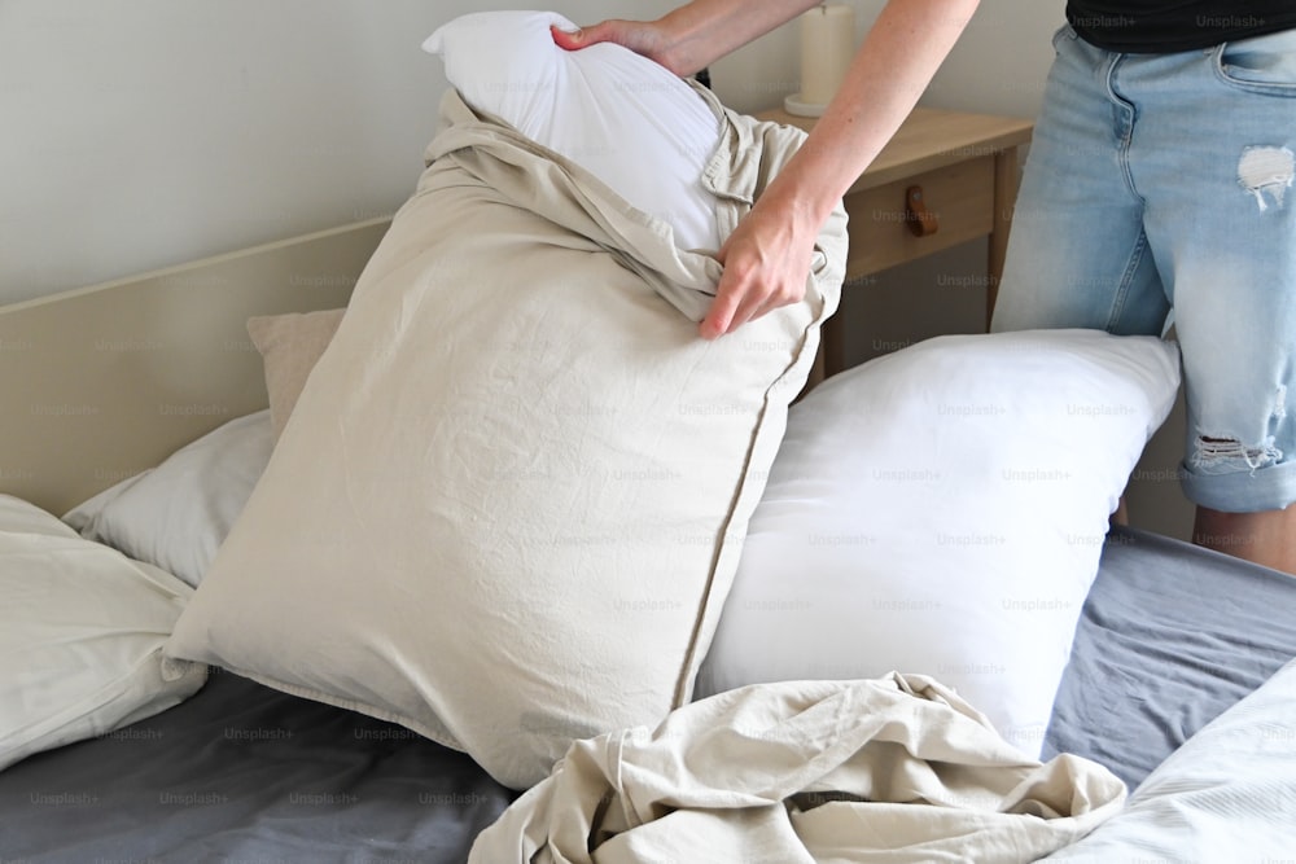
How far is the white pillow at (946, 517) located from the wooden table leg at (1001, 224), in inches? 40 inches
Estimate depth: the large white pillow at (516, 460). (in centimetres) 173 centimetres
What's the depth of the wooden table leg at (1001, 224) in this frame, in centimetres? 274 centimetres
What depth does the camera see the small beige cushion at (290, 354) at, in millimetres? 2093 millimetres
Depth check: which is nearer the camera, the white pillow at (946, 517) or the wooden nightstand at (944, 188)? the white pillow
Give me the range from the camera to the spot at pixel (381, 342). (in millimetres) 1808 millimetres
